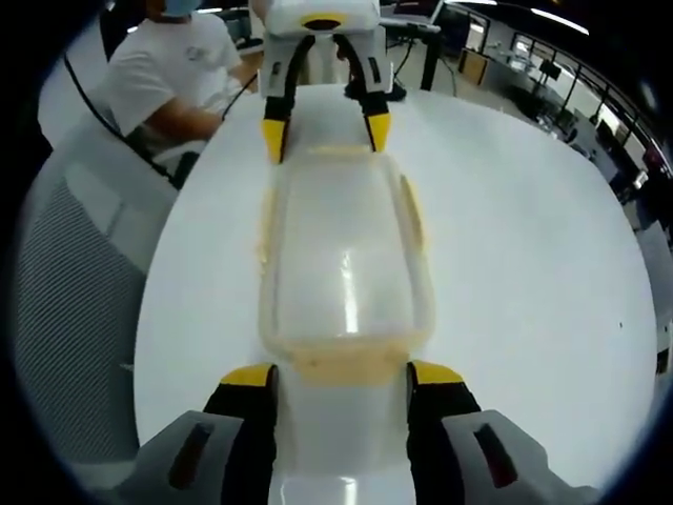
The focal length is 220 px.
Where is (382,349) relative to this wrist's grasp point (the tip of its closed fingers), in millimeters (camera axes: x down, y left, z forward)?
(0, -15, 1)

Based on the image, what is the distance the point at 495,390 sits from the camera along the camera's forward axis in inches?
4.31

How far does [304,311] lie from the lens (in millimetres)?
139

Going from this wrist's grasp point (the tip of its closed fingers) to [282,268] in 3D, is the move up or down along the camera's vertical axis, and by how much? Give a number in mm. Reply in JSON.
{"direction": "up", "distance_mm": 49}

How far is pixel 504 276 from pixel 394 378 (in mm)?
124

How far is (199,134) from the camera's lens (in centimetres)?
39.0

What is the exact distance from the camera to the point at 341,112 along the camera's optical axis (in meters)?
0.263

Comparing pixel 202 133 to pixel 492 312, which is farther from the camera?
pixel 202 133

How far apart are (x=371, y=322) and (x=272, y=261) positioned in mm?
81

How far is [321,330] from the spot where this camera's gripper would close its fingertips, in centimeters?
2.6

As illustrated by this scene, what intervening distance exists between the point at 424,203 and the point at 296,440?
0.676ft

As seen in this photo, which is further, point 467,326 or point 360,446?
point 467,326

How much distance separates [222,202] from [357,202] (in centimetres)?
12.6

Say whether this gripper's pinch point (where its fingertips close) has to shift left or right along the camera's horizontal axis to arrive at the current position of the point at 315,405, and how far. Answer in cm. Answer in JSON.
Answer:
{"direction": "left", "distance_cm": 2.6}

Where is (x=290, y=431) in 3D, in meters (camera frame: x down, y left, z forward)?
(0.106, 0.030, 0.104)

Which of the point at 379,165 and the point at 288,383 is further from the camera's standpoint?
the point at 379,165

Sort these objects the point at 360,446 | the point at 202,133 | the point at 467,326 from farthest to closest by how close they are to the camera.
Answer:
1. the point at 202,133
2. the point at 467,326
3. the point at 360,446

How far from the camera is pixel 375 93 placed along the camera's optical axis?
15.5 cm

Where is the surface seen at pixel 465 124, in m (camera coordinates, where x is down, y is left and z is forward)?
(-0.217, -0.201, 0.268)

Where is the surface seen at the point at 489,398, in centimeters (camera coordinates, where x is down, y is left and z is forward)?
(9.8, -10.5, 10.8)

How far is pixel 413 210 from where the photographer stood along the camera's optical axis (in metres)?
0.175

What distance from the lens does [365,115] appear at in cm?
17.2

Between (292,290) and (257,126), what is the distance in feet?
0.793

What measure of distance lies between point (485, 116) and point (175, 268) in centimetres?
54.2

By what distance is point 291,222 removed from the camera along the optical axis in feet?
0.566

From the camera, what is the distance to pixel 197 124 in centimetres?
38.0

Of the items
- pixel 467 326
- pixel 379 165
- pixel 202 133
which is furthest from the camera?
pixel 202 133
